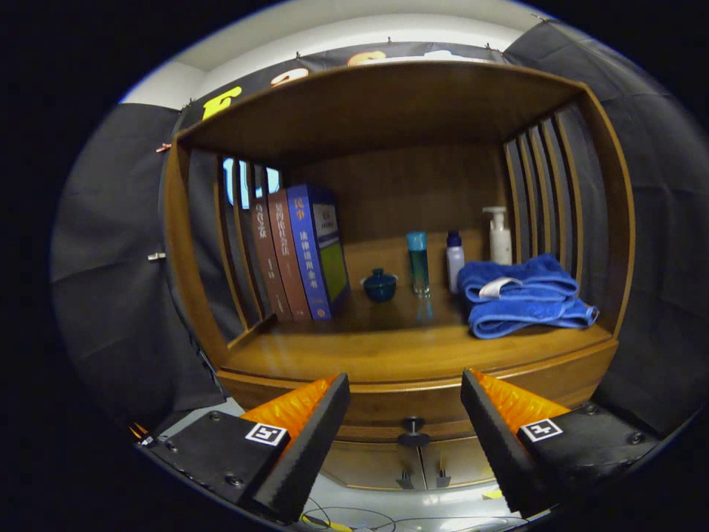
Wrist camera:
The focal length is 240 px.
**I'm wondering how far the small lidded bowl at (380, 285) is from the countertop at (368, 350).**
about 177 mm

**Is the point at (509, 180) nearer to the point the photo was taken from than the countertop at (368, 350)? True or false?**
false

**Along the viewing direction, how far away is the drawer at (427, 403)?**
about 203 mm

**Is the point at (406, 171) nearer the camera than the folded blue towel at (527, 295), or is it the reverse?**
the folded blue towel at (527, 295)

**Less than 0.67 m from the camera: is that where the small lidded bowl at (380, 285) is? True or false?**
true

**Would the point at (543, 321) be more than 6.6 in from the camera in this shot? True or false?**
true

